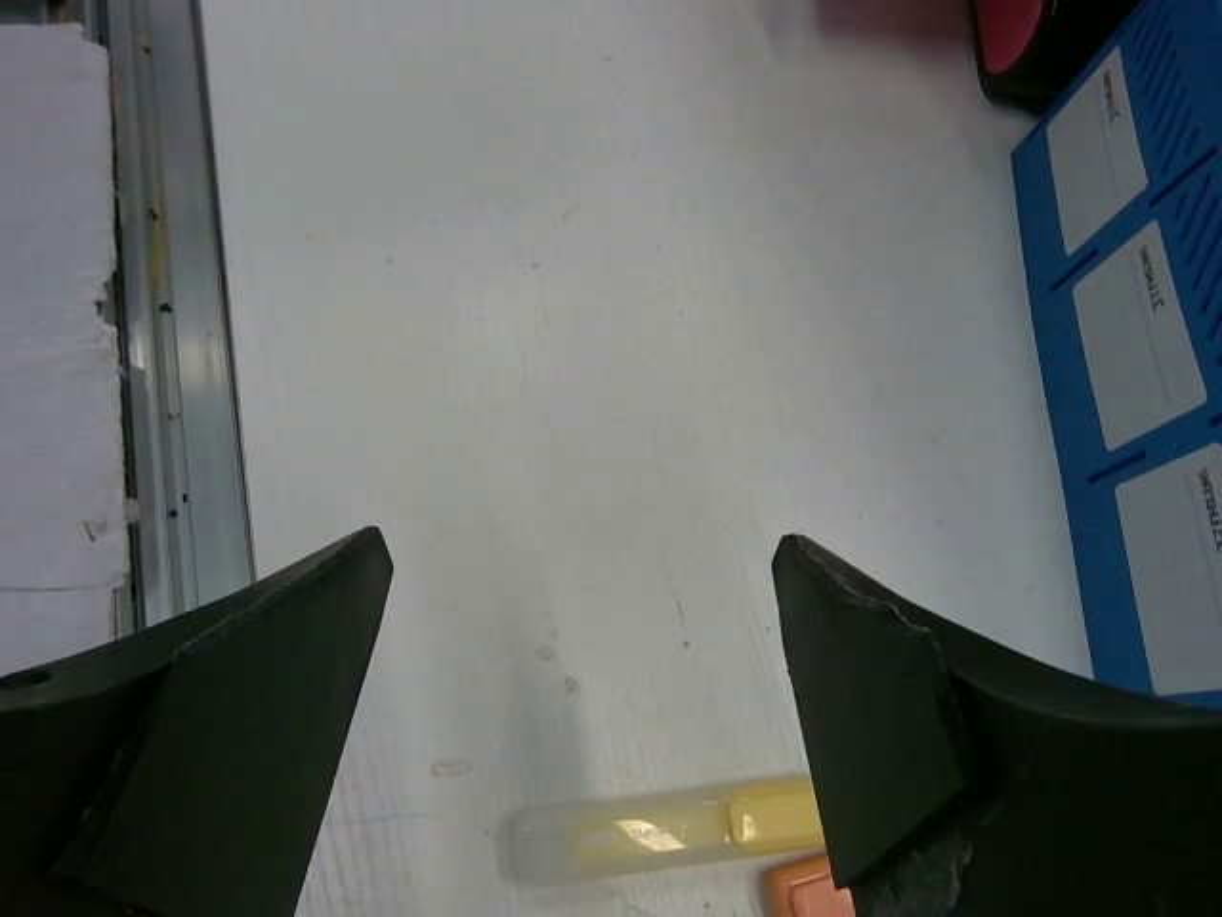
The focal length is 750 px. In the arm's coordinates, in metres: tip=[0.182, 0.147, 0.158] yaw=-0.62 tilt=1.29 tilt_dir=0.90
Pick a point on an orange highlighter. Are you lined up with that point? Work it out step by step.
Orange highlighter: at (799, 887)
Going straight down, the gripper lands at: (525, 663)
Offset right in the image ≈ 0.096 m
Offset up in the image ≈ -0.075 m
Image right, in the arm's axes = (cos(yaw), sin(yaw)) = (cos(-0.62), sin(-0.62)) = (0.814, -0.581)
Image up, in the arm's axes = (-sin(yaw), cos(yaw)) = (0.581, 0.814)
Move = offset right × image right + offset up × image up = 0.096 × (0.814, -0.581) + (-0.075) × (0.581, 0.814) = (0.035, -0.117) m
Goal = tip + move = (0.182, 0.147) + (0.035, -0.117) = (0.217, 0.030) m
Distance to move = √(0.035² + (-0.117)²) = 0.122 m
Lined up (within 0.02 m)? 0.122 ≥ 0.02, so no
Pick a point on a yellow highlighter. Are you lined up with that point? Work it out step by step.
Yellow highlighter: at (575, 841)
Going straight down, the gripper lands at: (525, 663)
Offset right in the image ≈ 0.019 m
Offset up in the image ≈ -0.061 m
Image right, in the arm's axes = (cos(yaw), sin(yaw)) = (cos(-0.62), sin(-0.62)) = (0.814, -0.581)
Image up, in the arm's axes = (-sin(yaw), cos(yaw)) = (0.581, 0.814)
Move = offset right × image right + offset up × image up = 0.019 × (0.814, -0.581) + (-0.061) × (0.581, 0.814) = (-0.020, -0.061) m
Goal = tip + move = (0.182, 0.147) + (-0.020, -0.061) = (0.162, 0.086) m
Distance to move = √((-0.020)² + (-0.061)²) = 0.064 m
Lined up (within 0.02 m)? 0.064 ≥ 0.02, so no
